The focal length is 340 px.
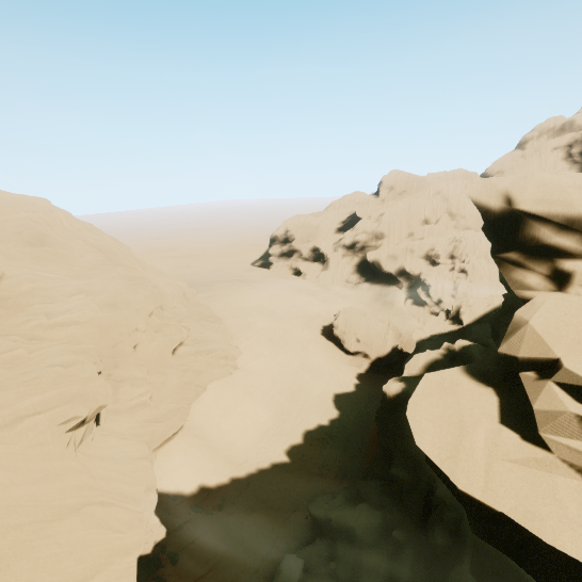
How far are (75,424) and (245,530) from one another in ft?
39.8

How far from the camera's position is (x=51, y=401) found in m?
14.7

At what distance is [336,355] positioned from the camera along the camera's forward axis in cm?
4504

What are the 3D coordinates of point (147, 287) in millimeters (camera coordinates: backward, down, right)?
(-31156, -349, -13011)

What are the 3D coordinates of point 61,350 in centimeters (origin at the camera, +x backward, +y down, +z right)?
(-1782, 304, -1182)

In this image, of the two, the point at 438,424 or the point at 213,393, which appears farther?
the point at 213,393

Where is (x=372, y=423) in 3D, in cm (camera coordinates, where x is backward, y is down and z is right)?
(-3313, 1273, 786)

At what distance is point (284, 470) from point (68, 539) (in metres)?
18.2

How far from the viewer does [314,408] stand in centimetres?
3554

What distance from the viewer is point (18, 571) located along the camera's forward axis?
9.98m

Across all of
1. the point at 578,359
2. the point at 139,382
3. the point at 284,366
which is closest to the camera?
the point at 578,359

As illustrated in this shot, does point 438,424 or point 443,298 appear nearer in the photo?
point 438,424

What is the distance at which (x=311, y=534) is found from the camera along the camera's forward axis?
20.4 meters

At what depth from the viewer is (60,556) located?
36.8 ft

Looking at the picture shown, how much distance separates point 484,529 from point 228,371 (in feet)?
107

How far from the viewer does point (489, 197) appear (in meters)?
6.50

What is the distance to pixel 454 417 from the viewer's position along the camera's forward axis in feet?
16.7

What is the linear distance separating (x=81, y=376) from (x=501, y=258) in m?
17.9

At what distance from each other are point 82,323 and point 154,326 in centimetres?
741

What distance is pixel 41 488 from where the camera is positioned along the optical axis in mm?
12458

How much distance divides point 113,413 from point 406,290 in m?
57.0

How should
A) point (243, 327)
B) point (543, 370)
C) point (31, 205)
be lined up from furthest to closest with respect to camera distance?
1. point (243, 327)
2. point (31, 205)
3. point (543, 370)

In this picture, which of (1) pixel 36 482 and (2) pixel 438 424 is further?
(1) pixel 36 482
